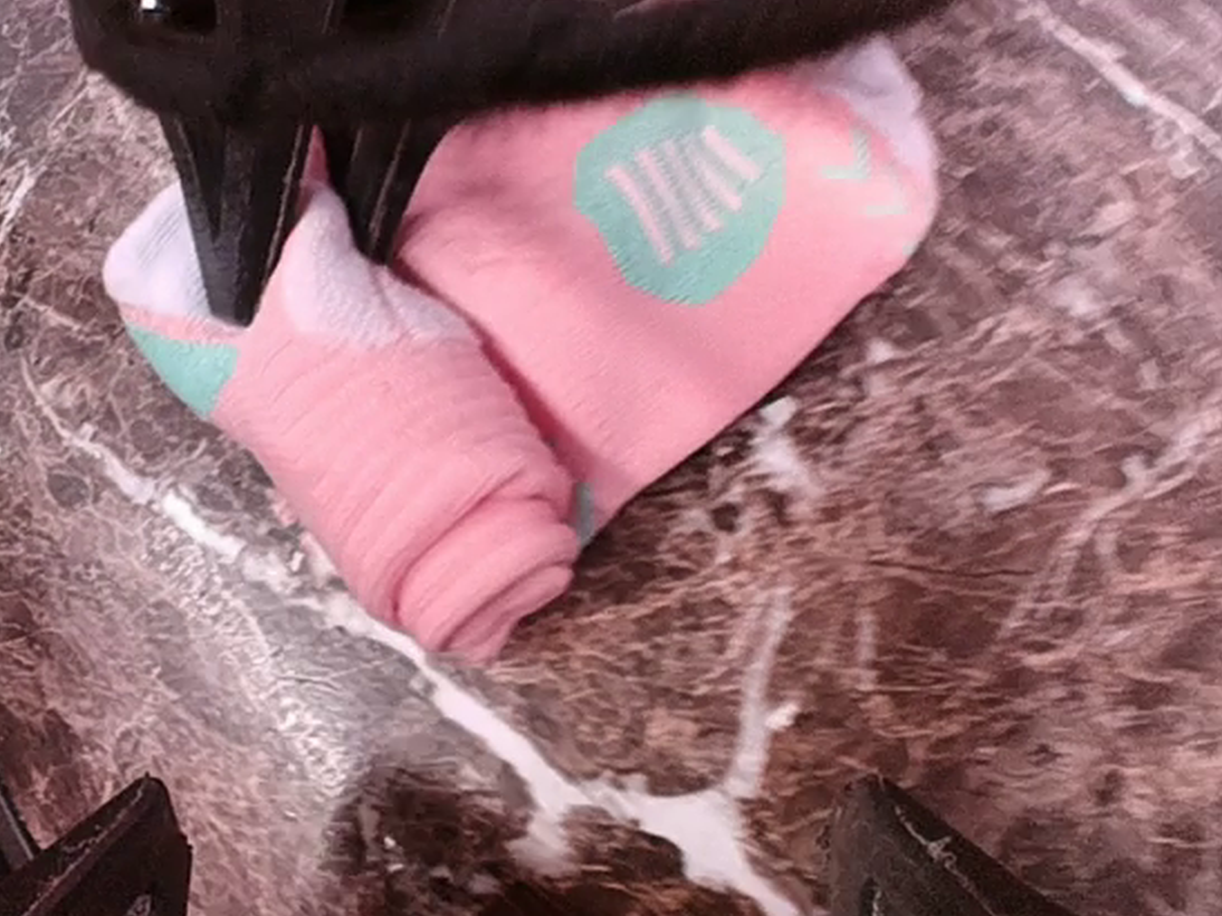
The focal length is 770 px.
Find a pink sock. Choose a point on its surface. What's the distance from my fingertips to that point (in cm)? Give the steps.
Where the fingertips would meet: at (509, 836), depth ≈ 9.4 cm
Pink sock: at (360, 389), depth ≈ 11.3 cm
Forward = object depth - fingertip depth = 11.3 - 9.4 = 1.9 cm
Right of the fingertips ≈ -2.2 cm
Down from the fingertips ≈ -6.1 cm
Total distance = √(forward² + right² + down²) = √(1.9² + (-2.2)² + (-6.1)²) = 6.8 cm
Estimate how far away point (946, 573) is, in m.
0.120
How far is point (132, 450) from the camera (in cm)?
15.9
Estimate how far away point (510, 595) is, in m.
0.106
